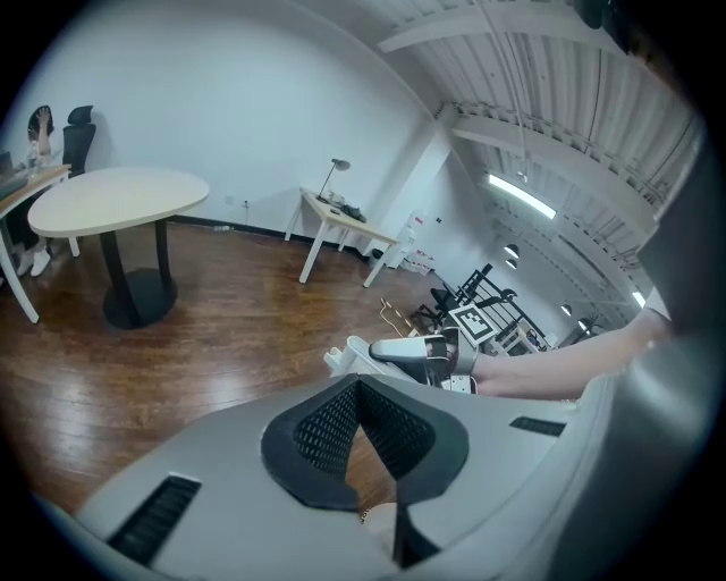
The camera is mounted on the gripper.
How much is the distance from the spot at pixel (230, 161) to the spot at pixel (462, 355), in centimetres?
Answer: 231 centimetres
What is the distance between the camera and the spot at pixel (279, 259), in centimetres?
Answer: 184 centimetres
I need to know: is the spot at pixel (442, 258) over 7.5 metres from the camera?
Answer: no
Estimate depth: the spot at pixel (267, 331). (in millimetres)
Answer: 1107 millimetres
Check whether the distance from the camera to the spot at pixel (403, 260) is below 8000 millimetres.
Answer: yes
